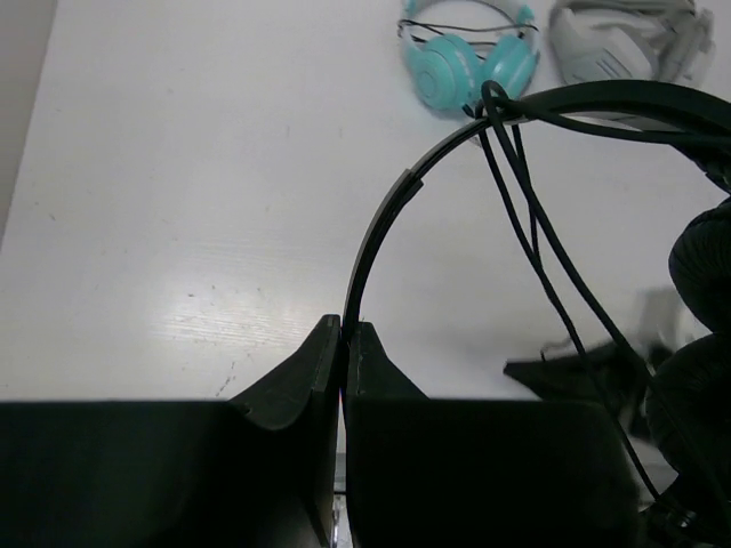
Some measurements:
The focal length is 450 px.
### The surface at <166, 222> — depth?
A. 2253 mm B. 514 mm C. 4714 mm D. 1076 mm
B. 514 mm

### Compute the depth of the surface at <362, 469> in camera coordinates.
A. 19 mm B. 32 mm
B. 32 mm

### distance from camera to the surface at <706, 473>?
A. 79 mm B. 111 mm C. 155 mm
C. 155 mm

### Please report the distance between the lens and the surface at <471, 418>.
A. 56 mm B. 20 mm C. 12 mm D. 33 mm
D. 33 mm

